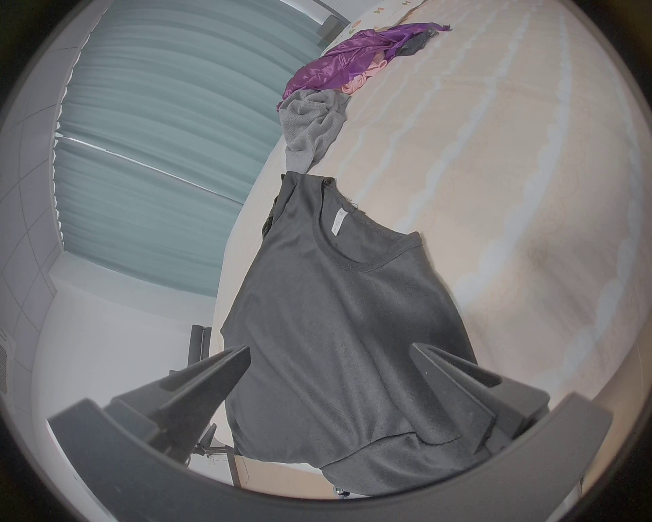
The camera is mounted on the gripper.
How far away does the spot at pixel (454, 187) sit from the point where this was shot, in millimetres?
Depth: 114 millimetres.
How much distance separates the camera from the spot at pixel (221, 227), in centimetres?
It's roughly 175.5 centimetres from the lens.
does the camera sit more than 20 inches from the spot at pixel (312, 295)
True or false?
false
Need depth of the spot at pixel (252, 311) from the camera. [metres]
I'd estimate 0.375 metres.
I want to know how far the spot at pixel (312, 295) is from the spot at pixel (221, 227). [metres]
I'd say 1.955 metres.
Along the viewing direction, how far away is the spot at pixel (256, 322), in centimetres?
Roughly 33.9 centimetres from the viewpoint.
